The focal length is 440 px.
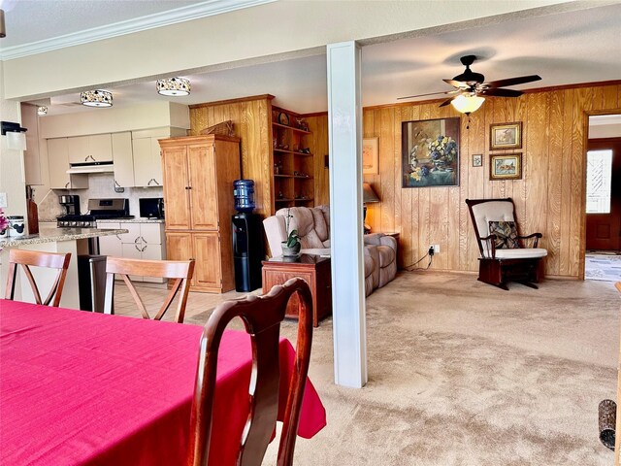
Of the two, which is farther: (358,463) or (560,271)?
(560,271)

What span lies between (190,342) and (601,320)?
3897mm

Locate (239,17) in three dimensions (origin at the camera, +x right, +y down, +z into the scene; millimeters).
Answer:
(-444, -1337, 2758)

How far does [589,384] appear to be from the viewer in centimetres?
265

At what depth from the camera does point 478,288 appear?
17.2 feet

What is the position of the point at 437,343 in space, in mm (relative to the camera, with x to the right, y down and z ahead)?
(977, 850, 3422)

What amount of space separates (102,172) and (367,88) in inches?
164

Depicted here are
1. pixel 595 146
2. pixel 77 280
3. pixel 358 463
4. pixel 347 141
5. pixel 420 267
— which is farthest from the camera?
pixel 595 146

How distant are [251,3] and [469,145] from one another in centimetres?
419

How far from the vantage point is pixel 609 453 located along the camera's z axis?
6.41 feet

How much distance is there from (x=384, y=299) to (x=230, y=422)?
153 inches

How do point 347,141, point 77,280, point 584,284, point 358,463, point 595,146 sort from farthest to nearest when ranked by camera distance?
point 595,146, point 584,284, point 77,280, point 347,141, point 358,463

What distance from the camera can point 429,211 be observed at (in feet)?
20.8

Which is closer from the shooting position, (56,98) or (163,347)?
(163,347)

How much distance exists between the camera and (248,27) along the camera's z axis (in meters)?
2.74

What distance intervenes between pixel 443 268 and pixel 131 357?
18.4 feet

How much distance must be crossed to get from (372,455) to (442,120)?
16.7 feet

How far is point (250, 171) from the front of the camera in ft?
19.1

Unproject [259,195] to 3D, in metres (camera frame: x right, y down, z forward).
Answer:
(-0.66, -0.49, 5.78)

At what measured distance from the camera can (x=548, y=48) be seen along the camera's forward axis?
4059 mm

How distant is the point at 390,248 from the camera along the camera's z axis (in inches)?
231

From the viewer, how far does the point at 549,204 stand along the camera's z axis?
18.8ft
